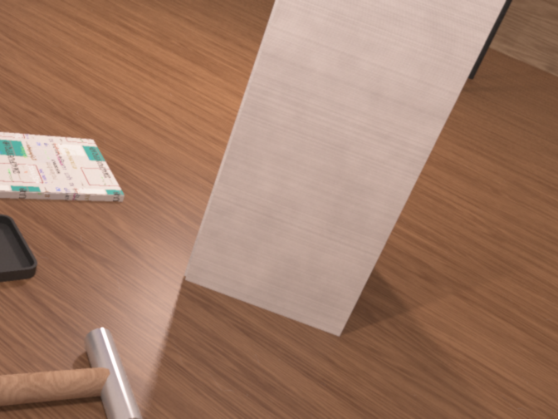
Measure how far point (35, 269) and the book seen at (28, 166) are from each other. Measure in millimetres. No need to be exact.
Answer:
~223 mm
Distance, point (111, 351) to point (277, 306), in millimetres? No need to be exact.
Answer:
~238 mm
Estimate the camera's range to point (261, 214). Measure in millimetres. No need to be exact.
Answer:
~734 mm
If you measured straight from point (8, 243) to point (261, 214) with a ruler, what would you get, in millimetres? No need to be exact.
Answer:
~284 mm
From the camera, how far is the book seen at (28, 166), in millimetres? No need to be exact.
Answer:
~862 mm
Relative to the camera, is point (8, 243) nearer than point (59, 17)? Write 1 for yes and 0 for no.
Answer:
1
Point (277, 306) or point (111, 351): which one is farther away from the camera?
Answer:
point (277, 306)
If you stretched a string from point (336, 233) straight to point (59, 17), how long would it be, in millimetres? No need to be exact.
Answer:
~1046 mm
